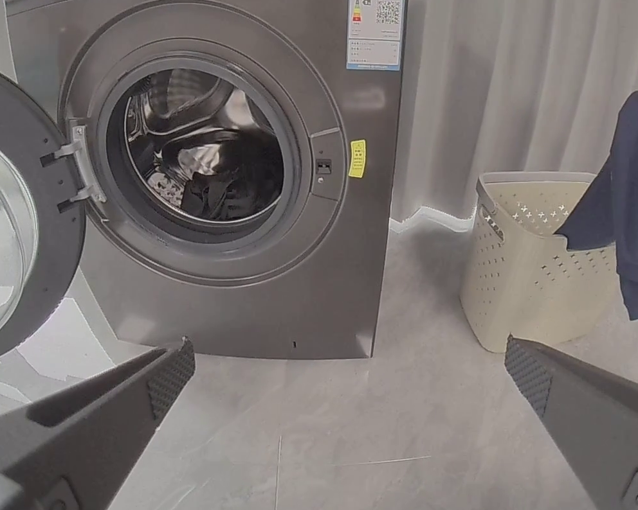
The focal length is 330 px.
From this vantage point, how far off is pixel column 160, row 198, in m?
0.596 m
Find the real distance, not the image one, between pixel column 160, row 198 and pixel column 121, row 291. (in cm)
21.8 cm
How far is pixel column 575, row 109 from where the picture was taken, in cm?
87.1 cm
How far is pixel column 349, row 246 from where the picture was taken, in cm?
53.9 cm
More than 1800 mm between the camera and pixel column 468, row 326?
No
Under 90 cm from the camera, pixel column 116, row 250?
Yes
